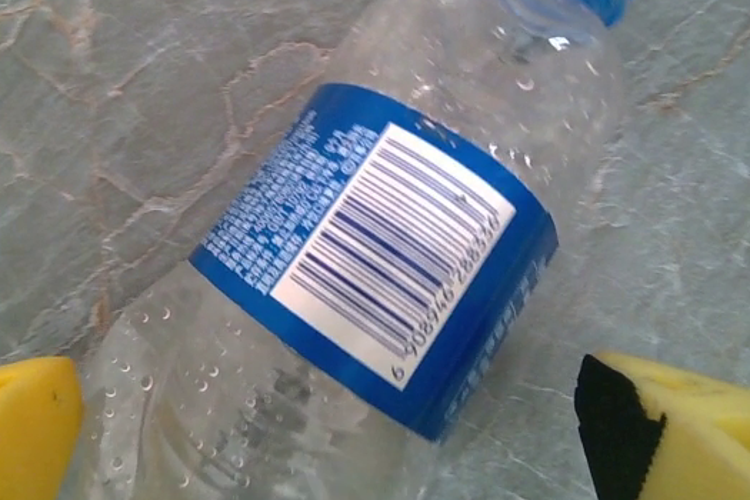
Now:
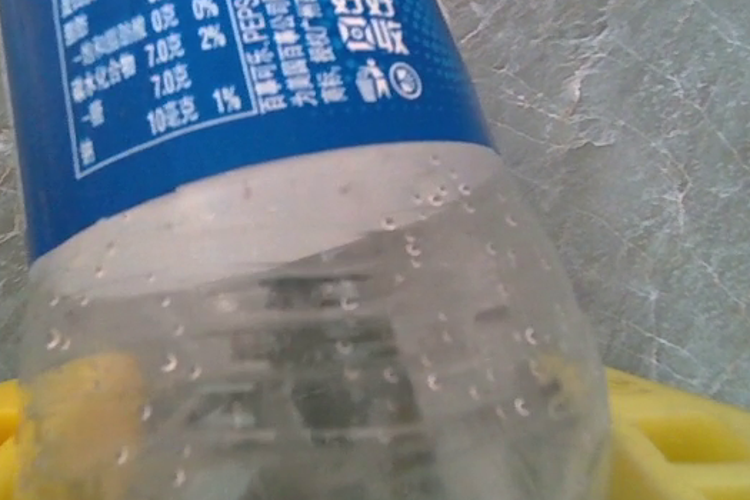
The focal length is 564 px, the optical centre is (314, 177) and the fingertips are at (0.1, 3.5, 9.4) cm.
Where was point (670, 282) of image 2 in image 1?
[668, 331]
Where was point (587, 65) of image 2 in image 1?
[607, 165]
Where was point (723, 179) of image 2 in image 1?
[709, 255]
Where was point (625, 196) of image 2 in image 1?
[634, 265]
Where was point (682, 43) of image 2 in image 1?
[678, 151]
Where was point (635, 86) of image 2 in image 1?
[642, 182]
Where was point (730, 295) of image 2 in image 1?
[715, 344]
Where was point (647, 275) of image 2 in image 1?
[651, 324]
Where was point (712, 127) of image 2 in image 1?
[701, 216]
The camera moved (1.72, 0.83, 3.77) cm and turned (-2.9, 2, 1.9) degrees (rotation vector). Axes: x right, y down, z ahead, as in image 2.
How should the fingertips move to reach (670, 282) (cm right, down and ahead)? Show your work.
In image 1: (668, 331)
Lens distortion: small
With the camera's turn undone = (668, 331) rotated by (2.9, -2, -1.9) degrees = (641, 287)
Disparity in x = 641 - 670 = -29 px
Pixels from centre = 641 - 314 = 327 px
Depth = (focal length * move right - pixels from centre * move ahead) / disparity = (564 * 1.72 - 327 * 3.77) / (-29) = (970.08 - 1232.79) / (-29) = -262.71 / (-29) = 9.1 cm
Right of the camera = (x - centre x) * depth / focal length = (670 - 314) * 9.1 / 564 = 5.7 cm
Down from the camera = (y - centre y) * depth / focal length = (282 - 177) * 9.1 / 564 = 1.7 cm
From the fingertips = (right, down, depth) - fingertips = (5.7, 1.7, 9.1) - (0.1, 3.5, 9.4) = (5.6, -1.8, -0.3) cm
Would closing now pinch that exact spot? no
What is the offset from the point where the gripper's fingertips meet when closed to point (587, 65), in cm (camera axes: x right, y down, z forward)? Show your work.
In image 1: (607, 165)
Lens distortion: small
With the camera's turn undone = (607, 165) rotated by (2.9, -2, -1.9) degrees = (582, 128)
Disparity in y = 128 - 65 = 63 px
Pixels from centre = 128 - 177 = -49 px
Depth = (focal length * move down - pixels from centre * move ahead) / disparity = (564 * 0.83 - (-49) * 3.77) / 63 = (468.12 - (-184.73)) / 63 = 652.85 / 63 = 10.4 cm
Right of the camera = (x - centre x) * depth / focal length = (587 - 314) * 10.4 / 564 = 5.0 cm
Down from the camera = (y - centre y) * depth / focal length = (65 - 177) * 10.4 / 564 = -2.1 cm
From the fingertips = (right, down, depth) - fingertips = (5.0, -2.1, 10.4) - (0.1, 3.5, 9.4) = (4.9, -5.6, 1.0) cm
Would closing now pinch that exact spot? no
